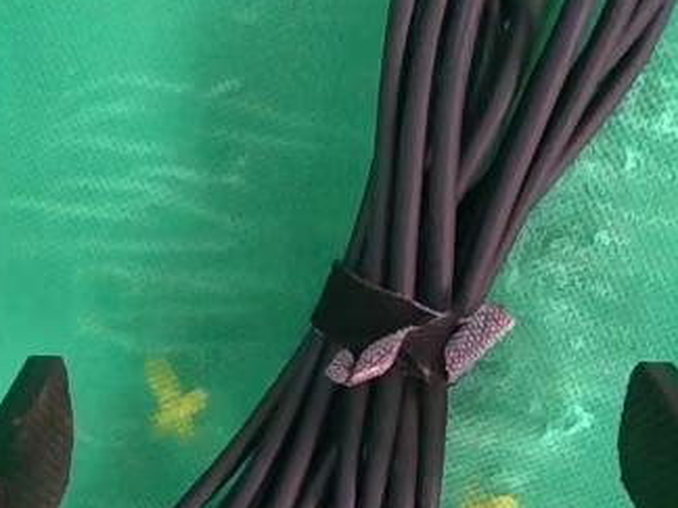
<question>The surface at (91, 293) vs the surface at (461, 9): how much deeper into the scene is the first (m)?</question>
<answer>0.031</answer>
<question>i need the depth for the surface at (377, 325)
Report lengths in m.</question>
<answer>0.145</answer>
<question>What's the camera depth reading for the surface at (442, 32) (m)?</question>
<answer>0.147</answer>
<question>Let me check the distance from the surface at (545, 381) to the surface at (235, 299). Report lengths in m.</question>
<answer>0.060</answer>
<question>what is distance of the surface at (235, 299) to the camera
Report lengths in m.</question>
<answer>0.174</answer>
<question>How distant is the surface at (461, 9) from the surface at (377, 325) (m)?</question>
<answer>0.050</answer>
